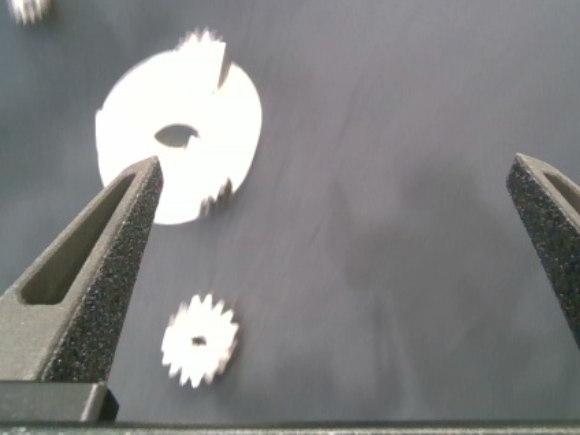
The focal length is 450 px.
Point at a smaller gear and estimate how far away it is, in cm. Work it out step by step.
Location: (199, 344)
Opposite edges: (168, 329), (232, 353)
Size in the image = sqrt((232 - 168)^2 + (353 - 329)^2) = 68 px
Actual size: about 4.8 cm
Distance from the camera = focal length * actual size / size in the image = 450 * 4.8 / 68 = 31.8 cm
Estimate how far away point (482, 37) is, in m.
0.39
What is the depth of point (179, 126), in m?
0.37
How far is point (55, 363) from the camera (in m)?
0.07
